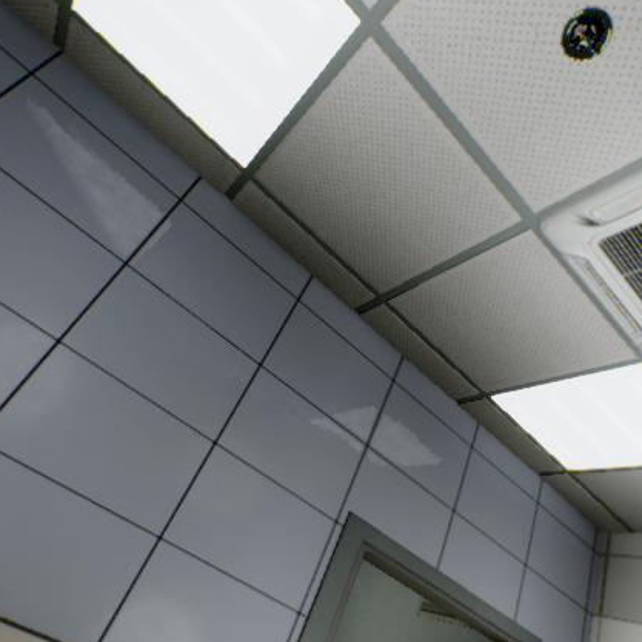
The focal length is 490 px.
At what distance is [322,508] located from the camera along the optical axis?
8.42ft

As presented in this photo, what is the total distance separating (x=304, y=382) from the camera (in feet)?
9.03

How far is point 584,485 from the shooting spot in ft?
11.7

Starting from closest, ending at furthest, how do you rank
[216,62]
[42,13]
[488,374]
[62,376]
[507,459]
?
[62,376] → [216,62] → [42,13] → [488,374] → [507,459]

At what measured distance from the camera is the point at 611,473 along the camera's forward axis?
3270 mm

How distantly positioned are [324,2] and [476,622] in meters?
3.39

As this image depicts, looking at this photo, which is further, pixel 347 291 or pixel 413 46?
pixel 347 291

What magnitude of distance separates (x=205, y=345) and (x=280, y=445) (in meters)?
0.65

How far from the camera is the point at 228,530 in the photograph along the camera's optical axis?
2.26 m

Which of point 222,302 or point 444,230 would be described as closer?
point 444,230

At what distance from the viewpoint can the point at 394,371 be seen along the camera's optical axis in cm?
317

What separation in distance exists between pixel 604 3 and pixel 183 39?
158cm

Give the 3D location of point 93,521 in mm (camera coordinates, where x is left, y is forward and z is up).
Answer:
(934, 1969, -829)

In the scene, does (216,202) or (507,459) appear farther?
(507,459)

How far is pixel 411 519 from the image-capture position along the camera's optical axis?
288 centimetres

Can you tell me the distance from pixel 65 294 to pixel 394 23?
169 centimetres

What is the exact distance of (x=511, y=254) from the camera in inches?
91.3

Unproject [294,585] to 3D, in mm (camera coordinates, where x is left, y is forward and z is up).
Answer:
(130, 2342, -1337)

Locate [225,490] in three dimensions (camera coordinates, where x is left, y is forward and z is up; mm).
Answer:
(458, 2311, -825)

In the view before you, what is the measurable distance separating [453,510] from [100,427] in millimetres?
2211

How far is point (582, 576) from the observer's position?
3.64 meters

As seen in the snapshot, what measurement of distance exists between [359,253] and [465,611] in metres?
2.30

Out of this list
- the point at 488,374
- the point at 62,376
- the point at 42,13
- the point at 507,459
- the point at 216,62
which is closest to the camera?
the point at 62,376
